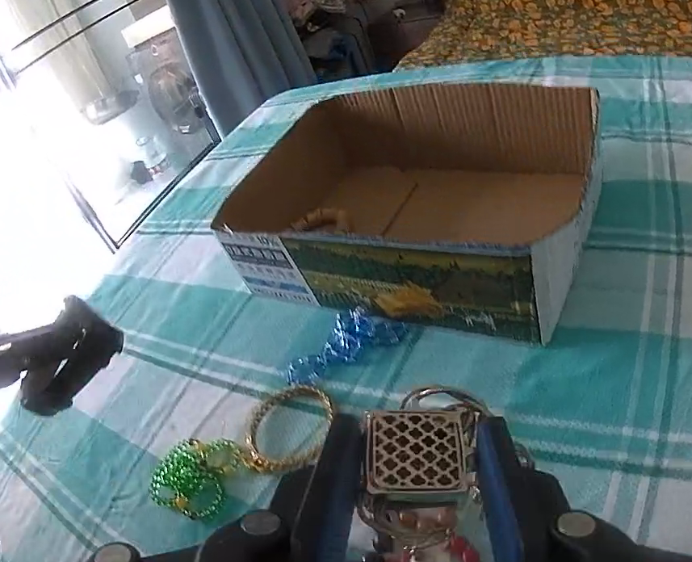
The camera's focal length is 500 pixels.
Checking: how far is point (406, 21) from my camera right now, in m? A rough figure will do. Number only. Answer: 2.23
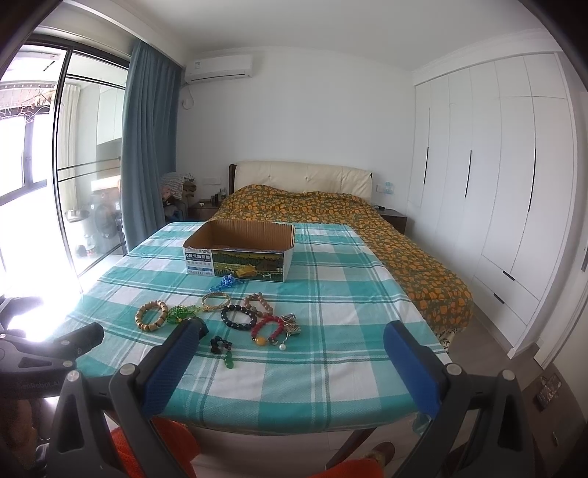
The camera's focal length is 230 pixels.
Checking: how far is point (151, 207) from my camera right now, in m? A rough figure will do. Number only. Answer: 1.84
